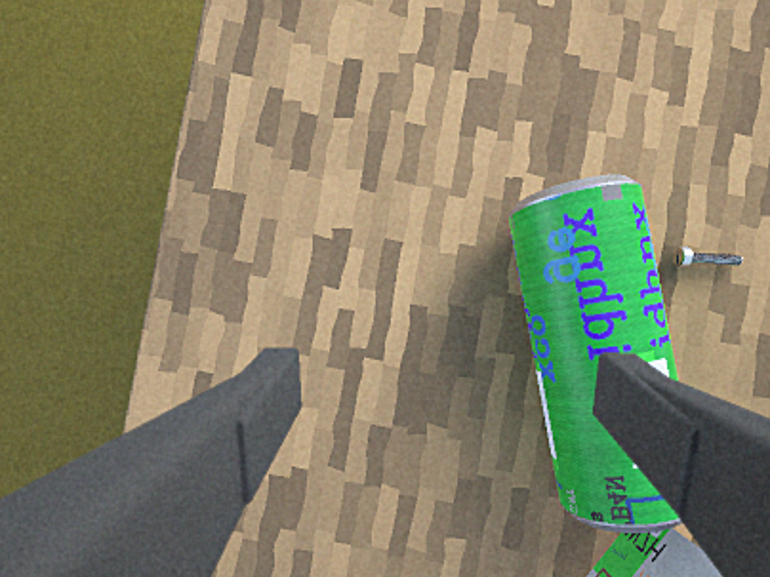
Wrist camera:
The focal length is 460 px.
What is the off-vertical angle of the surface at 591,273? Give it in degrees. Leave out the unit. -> 73
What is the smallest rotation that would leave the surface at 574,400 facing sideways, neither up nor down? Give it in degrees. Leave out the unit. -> 41
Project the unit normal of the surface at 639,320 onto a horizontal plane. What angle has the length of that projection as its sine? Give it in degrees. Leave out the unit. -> 14
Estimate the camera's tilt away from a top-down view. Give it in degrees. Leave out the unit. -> 5
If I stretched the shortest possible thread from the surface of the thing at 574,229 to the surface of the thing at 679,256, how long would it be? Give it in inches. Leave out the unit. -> 1.2
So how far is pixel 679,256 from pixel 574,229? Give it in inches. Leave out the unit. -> 3.1
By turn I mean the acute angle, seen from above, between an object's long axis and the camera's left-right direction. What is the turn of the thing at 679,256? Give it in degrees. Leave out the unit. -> 4
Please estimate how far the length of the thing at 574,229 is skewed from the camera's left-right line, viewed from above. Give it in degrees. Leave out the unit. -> 80
